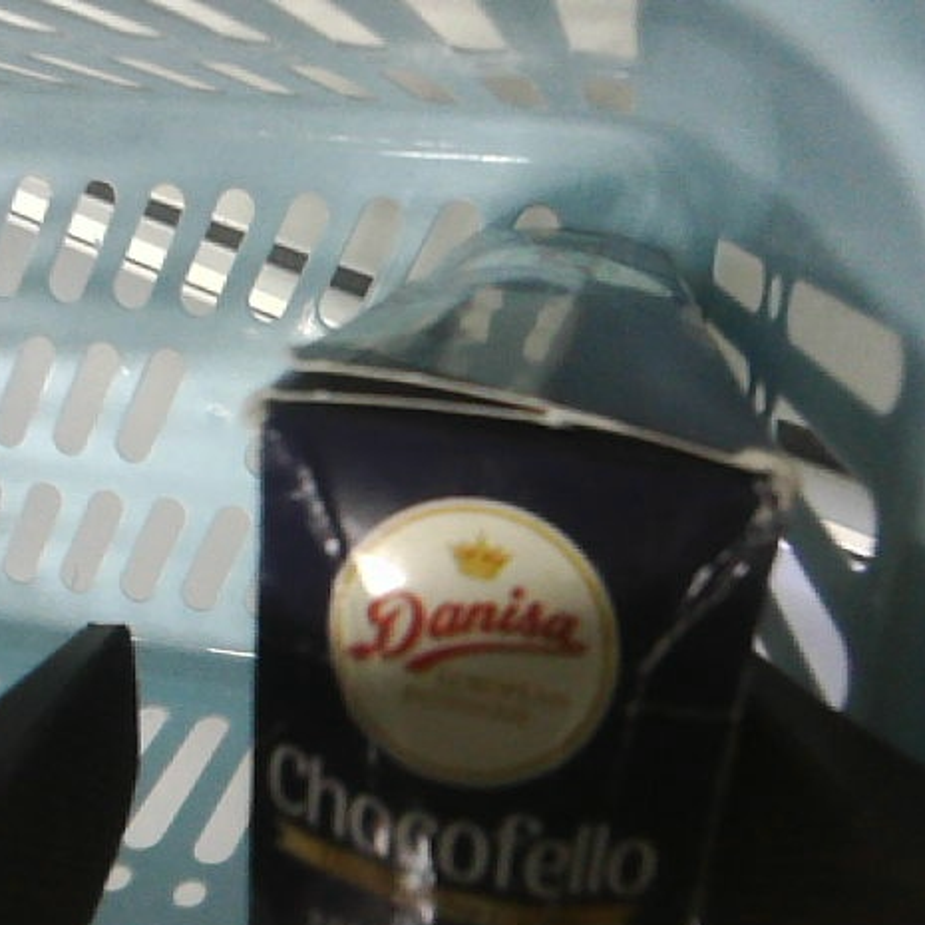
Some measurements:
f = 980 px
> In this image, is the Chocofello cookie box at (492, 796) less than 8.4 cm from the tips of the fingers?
yes
